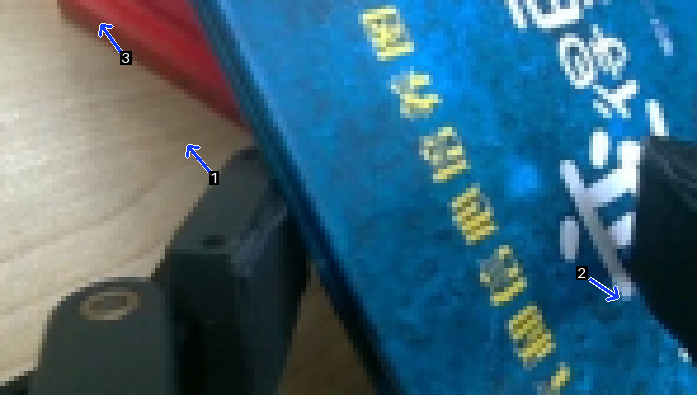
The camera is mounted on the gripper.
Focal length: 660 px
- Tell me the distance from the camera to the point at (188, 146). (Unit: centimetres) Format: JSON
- {"value_cm": 14.7}
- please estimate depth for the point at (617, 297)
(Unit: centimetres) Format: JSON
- {"value_cm": 10.4}
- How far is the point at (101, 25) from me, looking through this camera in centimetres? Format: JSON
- {"value_cm": 13.8}
